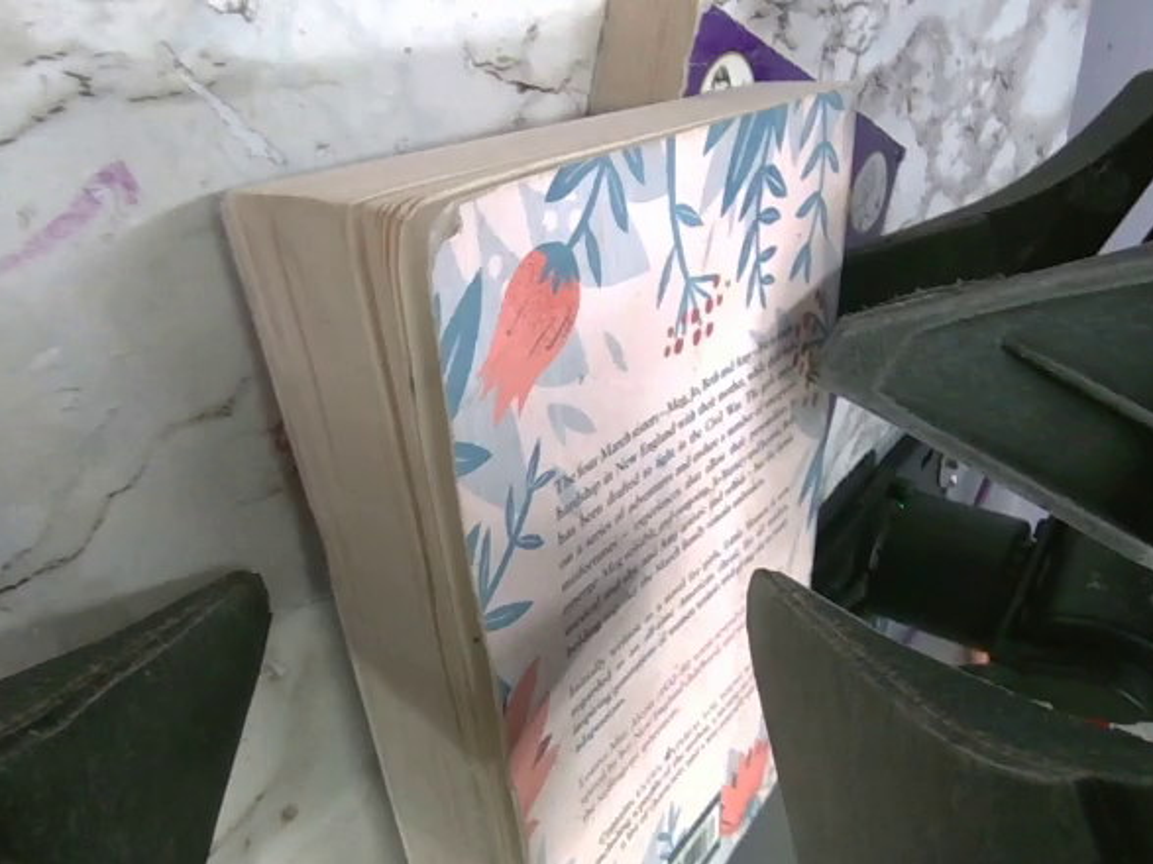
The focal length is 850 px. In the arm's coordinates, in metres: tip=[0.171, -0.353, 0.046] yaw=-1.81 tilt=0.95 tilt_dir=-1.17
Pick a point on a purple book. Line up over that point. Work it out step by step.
Purple book: pixel (733, 59)
Going straight down, the gripper lands at: (501, 588)
Offset right in the image ~ 0.081 m
Offset up in the image ~ 0.091 m
Image right, in the arm's axes = (cos(yaw), sin(yaw)) = (cos(-1.81), sin(-1.81)) = (-0.237, -0.972)
Image up, in the arm's axes = (-sin(yaw), cos(yaw)) = (0.972, -0.237)
Move = offset right * image right + offset up * image up = 0.081 * (-0.237, -0.972) + 0.091 * (0.972, -0.237) = (0.069, -0.100) m
Goal = tip + move = (0.171, -0.353) + (0.069, -0.100) = (0.240, -0.453) m
Distance to move = sqrt(0.069**2 + (-0.100)**2) = 0.121 m
Lined up already (within 0.02 m)? 0.121 >= 0.02, so no
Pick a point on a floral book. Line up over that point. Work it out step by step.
Floral book: pixel (543, 295)
Going straight down, the gripper lands at: (501, 588)
Offset right in the image ~ -0.008 m, ignoring height (the point only appears right of the landing spot because of the viewpoint)
Offset up in the image ~ 0.054 m
Image right, in the arm's axes = (cos(yaw), sin(yaw)) = (cos(-1.81), sin(-1.81)) = (-0.237, -0.972)
Image up, in the arm's axes = (-sin(yaw), cos(yaw)) = (0.972, -0.237)
Move = offset right * image right + offset up * image up = -0.008 * (-0.237, -0.972) + 0.054 * (0.972, -0.237) = (0.054, -0.005) m
Goal = tip + move = (0.171, -0.353) + (0.054, -0.005) = (0.225, -0.358) m
Distance to move = sqrt(0.054**2 + (-0.005)**2) = 0.054 m
Lined up already (within 0.02 m)? 0.054 >= 0.02, so no
